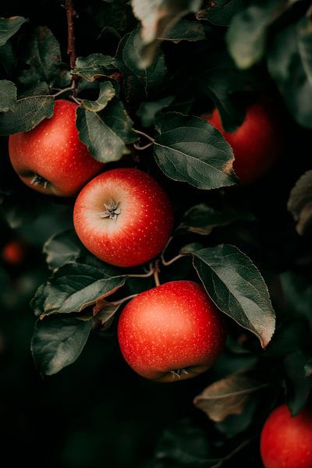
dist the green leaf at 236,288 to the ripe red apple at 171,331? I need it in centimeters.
5.2
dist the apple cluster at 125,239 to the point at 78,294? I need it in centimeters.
5.4
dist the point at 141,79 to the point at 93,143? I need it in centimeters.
6.3
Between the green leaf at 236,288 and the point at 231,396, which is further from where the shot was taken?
point at 231,396
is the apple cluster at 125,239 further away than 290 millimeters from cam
yes
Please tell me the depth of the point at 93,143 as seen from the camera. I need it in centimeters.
51.8
